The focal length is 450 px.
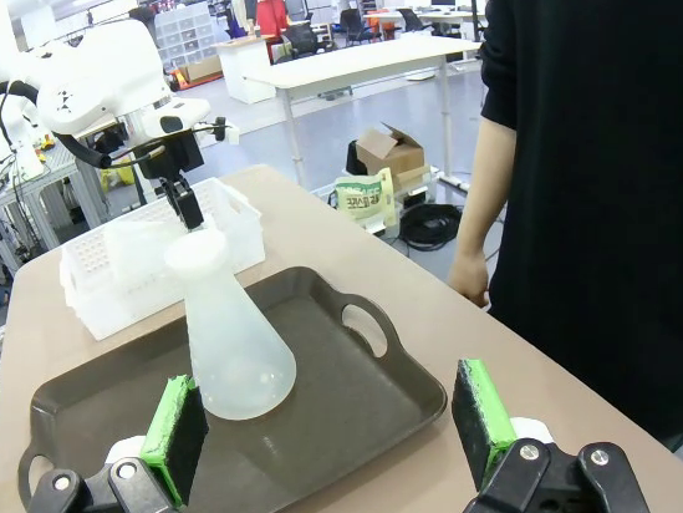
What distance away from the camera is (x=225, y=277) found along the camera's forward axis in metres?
0.351

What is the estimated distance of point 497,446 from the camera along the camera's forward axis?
0.307 feet

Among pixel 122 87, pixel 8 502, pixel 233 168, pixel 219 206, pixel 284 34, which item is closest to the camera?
pixel 8 502

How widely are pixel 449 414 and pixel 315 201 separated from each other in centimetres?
47.4

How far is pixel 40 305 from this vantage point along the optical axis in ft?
2.094

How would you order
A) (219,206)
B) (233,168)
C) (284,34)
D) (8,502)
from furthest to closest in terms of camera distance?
(284,34), (233,168), (219,206), (8,502)

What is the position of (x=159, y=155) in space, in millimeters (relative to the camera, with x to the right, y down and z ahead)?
(-237, -135, 552)

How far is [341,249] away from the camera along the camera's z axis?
63.4 centimetres

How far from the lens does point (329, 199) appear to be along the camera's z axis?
2343mm

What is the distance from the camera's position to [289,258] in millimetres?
638

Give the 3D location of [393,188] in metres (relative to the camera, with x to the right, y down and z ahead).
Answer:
(0.265, -0.343, 2.262)

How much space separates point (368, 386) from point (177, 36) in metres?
6.735

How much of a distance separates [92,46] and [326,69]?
5.332 ft

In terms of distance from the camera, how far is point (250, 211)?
2.049 ft

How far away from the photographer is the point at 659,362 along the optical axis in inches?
15.04

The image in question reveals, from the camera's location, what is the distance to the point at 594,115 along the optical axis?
0.354 meters

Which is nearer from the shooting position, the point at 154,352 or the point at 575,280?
the point at 575,280

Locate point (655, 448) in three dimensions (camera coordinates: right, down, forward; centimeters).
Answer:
(28.1, 16.5, 30.6)

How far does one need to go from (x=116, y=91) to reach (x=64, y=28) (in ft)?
21.676

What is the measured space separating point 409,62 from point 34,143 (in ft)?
6.874

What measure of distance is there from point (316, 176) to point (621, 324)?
2831 mm

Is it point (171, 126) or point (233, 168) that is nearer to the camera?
point (171, 126)
